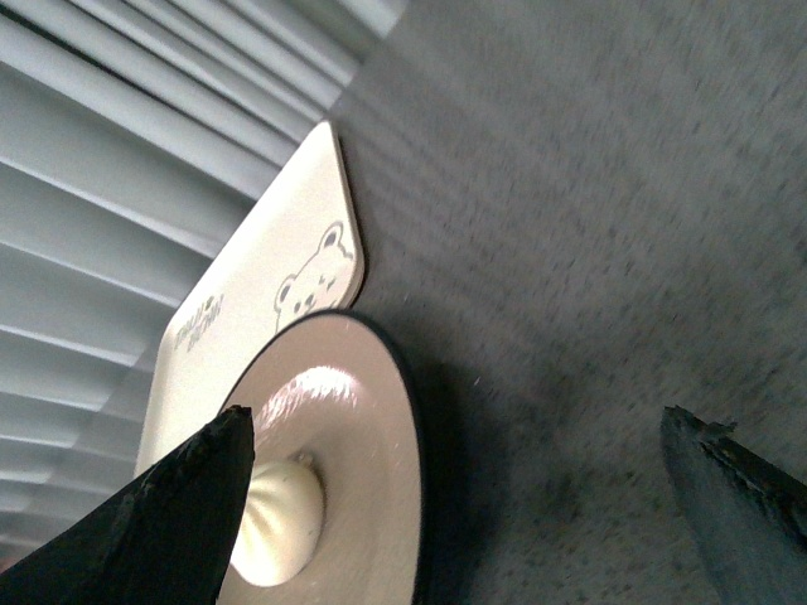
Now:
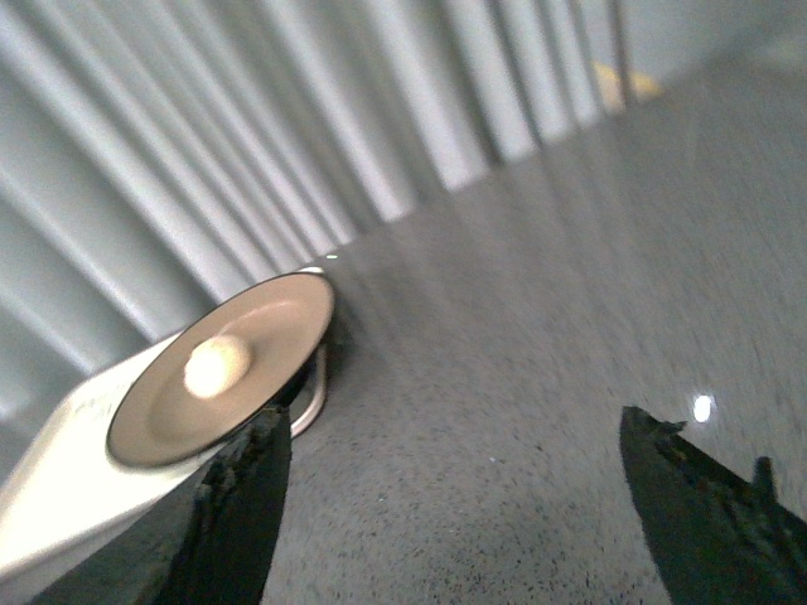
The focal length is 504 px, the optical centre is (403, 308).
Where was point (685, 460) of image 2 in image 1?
on the gripper
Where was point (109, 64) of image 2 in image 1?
out of view
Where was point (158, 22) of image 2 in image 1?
out of view
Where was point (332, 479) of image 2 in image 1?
hidden
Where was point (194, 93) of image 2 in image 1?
out of view
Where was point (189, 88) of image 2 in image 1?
out of view
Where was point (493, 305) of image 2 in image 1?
[537, 100]
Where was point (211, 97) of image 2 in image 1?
out of view
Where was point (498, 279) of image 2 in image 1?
[540, 64]
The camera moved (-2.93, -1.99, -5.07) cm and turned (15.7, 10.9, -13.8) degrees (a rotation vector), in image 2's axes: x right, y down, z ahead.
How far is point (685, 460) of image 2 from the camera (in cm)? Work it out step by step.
Same point in image 1: it moves with the camera, so can't triangulate
Estimated depth ≈ 8.1 cm
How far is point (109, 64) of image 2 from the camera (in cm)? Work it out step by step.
Same point in image 1: out of view, so can't triangulate
Estimated depth ≈ 49.5 cm
